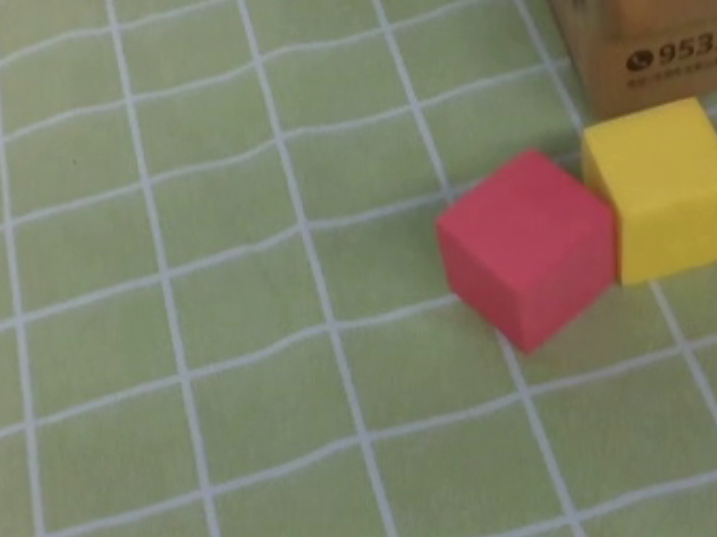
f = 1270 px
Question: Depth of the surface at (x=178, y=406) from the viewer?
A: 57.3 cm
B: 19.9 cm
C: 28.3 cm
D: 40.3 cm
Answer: D

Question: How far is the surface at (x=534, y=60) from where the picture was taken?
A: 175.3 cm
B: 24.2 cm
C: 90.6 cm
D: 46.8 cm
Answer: D

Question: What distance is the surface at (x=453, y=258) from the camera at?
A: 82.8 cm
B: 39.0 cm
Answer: B

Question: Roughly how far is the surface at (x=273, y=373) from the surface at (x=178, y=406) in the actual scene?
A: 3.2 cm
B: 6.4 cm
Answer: A

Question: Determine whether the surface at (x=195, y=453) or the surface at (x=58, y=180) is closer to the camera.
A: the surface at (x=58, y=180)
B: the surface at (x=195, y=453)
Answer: B

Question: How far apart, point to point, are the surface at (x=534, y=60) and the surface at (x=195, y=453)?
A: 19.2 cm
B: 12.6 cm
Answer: A

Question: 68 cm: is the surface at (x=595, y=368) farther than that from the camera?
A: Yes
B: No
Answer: B

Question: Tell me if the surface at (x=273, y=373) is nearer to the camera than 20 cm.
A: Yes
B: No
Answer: B

